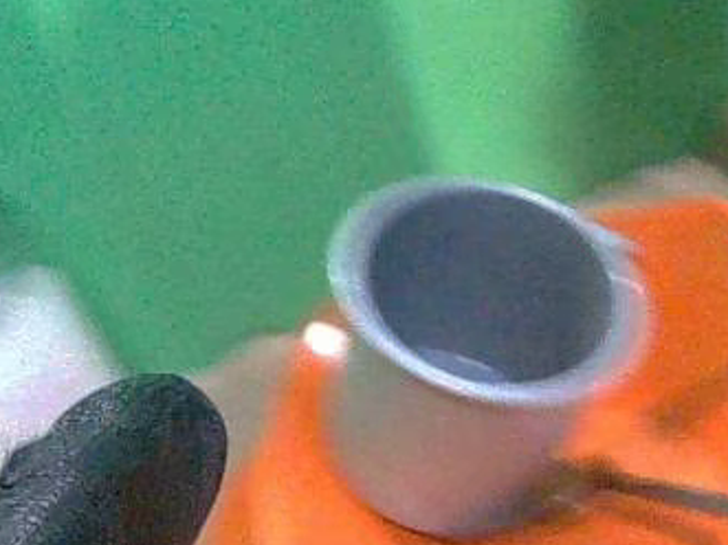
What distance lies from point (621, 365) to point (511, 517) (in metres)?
0.071

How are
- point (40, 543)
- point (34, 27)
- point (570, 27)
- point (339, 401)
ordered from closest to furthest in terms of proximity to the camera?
point (40, 543)
point (339, 401)
point (34, 27)
point (570, 27)

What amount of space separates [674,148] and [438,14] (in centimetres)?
14.9

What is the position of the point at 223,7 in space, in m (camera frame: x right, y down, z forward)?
(-0.057, -0.108, 0.385)

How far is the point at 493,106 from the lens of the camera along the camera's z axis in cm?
43.0

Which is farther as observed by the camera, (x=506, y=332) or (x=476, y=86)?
(x=476, y=86)

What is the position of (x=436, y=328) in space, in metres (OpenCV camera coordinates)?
(0.024, 0.019, 0.295)

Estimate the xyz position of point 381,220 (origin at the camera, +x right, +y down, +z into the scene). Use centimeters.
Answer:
(0.6, -1.5, 27.5)

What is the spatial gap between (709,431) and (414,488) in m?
0.092

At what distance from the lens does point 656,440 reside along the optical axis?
0.907ft

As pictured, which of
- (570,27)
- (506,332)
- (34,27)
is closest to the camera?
(506,332)

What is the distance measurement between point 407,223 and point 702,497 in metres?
0.121

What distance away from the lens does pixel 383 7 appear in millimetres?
400

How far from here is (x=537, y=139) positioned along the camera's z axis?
17.44 inches

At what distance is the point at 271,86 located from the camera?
402 millimetres

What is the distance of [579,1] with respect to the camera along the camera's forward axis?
42.0cm

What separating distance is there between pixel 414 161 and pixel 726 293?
0.621ft

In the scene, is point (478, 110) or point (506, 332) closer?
point (506, 332)

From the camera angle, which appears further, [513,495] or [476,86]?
[476,86]

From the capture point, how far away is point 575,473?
0.280 m

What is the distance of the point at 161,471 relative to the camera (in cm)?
8.4

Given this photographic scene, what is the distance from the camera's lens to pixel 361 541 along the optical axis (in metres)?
0.255

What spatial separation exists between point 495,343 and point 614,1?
220mm
